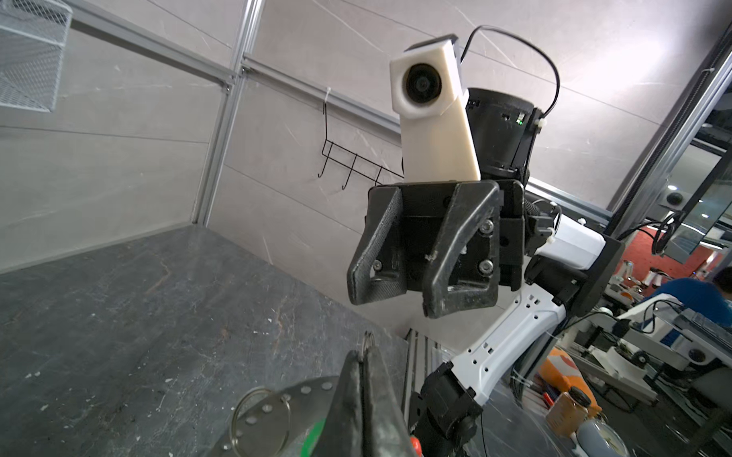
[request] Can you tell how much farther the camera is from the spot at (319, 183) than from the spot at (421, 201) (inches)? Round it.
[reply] about 24 inches
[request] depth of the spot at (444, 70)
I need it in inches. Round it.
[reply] about 6 inches
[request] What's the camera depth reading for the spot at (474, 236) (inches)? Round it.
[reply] about 6 inches
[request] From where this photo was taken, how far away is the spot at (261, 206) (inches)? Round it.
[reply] about 33 inches
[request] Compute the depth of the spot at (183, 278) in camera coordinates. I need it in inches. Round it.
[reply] about 24 inches
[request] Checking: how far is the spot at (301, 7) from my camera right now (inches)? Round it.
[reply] about 27 inches
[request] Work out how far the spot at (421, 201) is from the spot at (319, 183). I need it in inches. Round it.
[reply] about 25 inches
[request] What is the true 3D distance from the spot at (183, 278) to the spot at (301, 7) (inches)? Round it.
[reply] about 27 inches
